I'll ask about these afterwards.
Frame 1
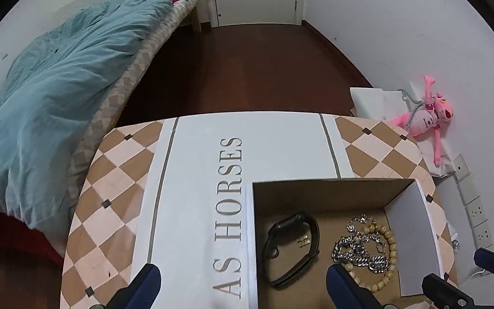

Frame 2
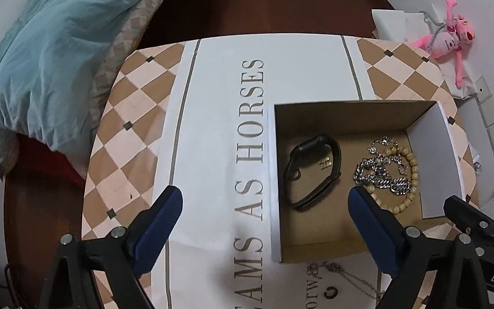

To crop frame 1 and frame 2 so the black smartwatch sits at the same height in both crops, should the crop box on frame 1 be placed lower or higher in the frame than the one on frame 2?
Lower

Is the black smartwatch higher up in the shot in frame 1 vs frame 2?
No

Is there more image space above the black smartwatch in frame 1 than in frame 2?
Yes

